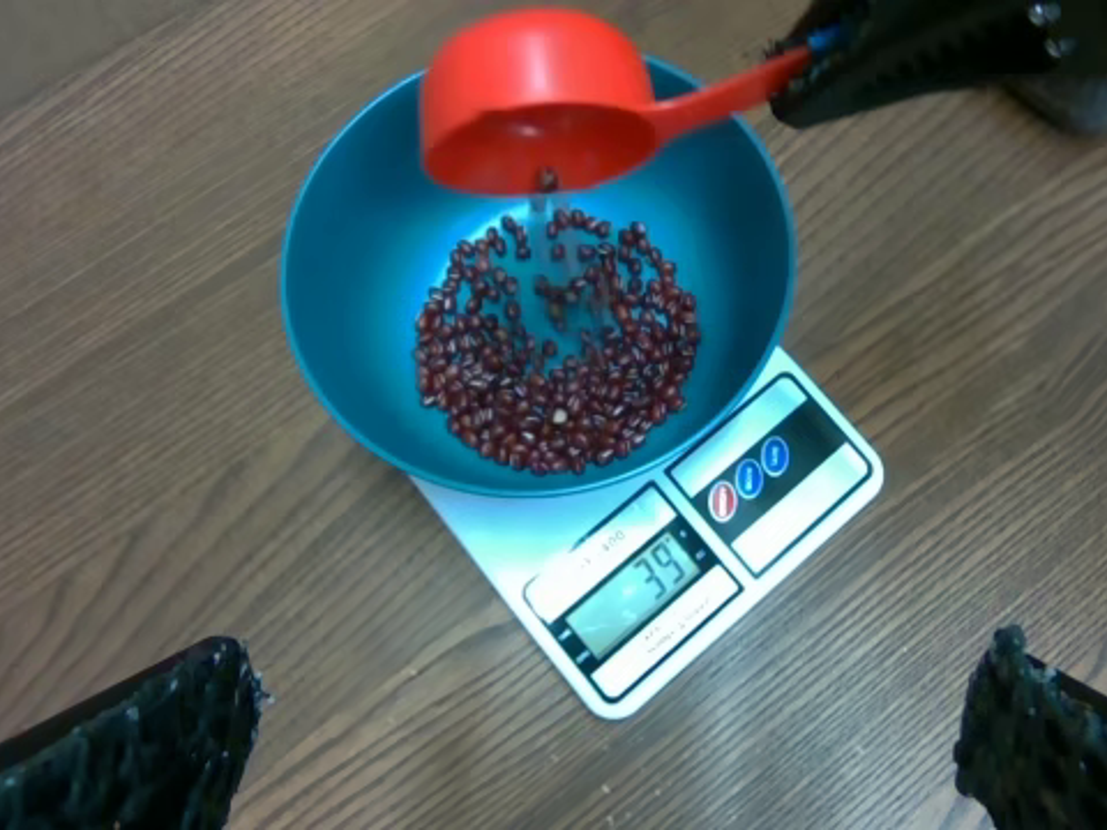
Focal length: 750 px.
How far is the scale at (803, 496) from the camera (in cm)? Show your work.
Physical span ≈ 15.3 cm
Edge pixels: (509, 608), (807, 376)
Span in the image = sqrt((807 - 509)^2 + (608 - 376)^2) = 378 px
Distance from the camera = focal length * physical span / span in the image = 750 * 15.3 / 378 = 30.4 cm
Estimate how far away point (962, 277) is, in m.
0.349
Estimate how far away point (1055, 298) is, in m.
0.344
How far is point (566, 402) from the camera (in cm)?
28.4
